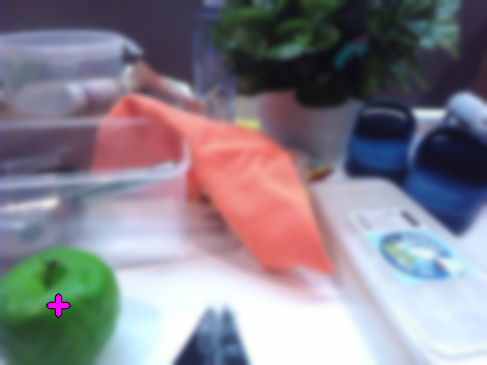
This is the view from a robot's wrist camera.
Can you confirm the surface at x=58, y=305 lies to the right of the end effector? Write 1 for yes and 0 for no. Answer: 0
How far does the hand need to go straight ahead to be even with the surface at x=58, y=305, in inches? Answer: The forward offset of the surface at x=58, y=305 from the gripper's fingertips along the approach axis is 2.9in.
